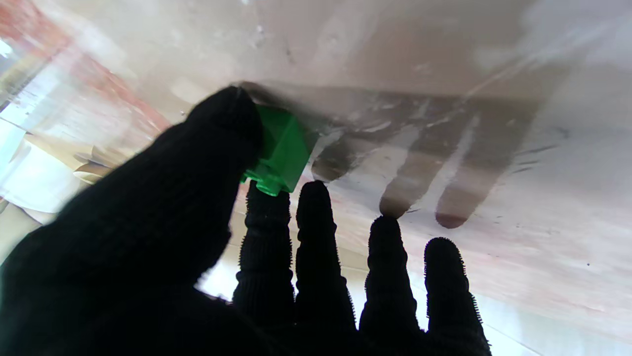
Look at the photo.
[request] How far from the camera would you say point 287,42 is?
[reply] 2.8 inches
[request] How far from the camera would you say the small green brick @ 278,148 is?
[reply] 3.8 inches
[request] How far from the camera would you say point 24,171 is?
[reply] 29.7 inches
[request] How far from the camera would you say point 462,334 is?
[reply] 4.1 inches
